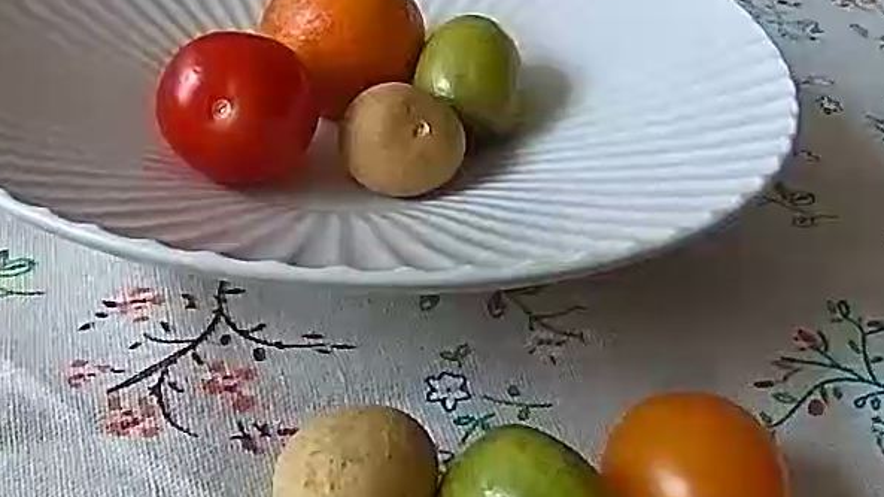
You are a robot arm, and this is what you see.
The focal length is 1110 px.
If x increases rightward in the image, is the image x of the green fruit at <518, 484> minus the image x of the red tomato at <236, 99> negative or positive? Positive
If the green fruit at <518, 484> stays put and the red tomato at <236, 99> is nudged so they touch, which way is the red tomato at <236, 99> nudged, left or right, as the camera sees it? Right
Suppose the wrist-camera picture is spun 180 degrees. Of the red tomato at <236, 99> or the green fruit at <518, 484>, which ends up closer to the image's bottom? The red tomato
